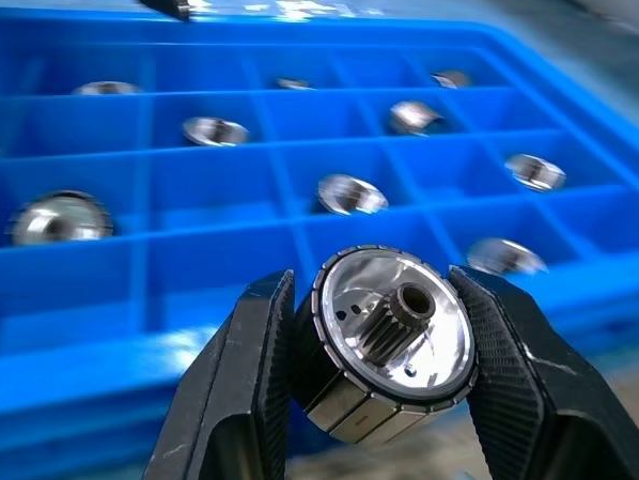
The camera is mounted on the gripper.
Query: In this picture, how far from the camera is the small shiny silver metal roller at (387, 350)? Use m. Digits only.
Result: 0.076
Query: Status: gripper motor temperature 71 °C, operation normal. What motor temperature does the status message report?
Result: 71 °C
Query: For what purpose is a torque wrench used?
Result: A torque wrench is used to tighten fasteners to a specified torque.
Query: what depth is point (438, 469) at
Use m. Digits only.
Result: 0.140
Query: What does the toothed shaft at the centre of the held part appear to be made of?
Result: It appears to be made of metal.
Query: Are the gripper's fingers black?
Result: Yes, they are black.
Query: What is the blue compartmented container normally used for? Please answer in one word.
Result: Sorting
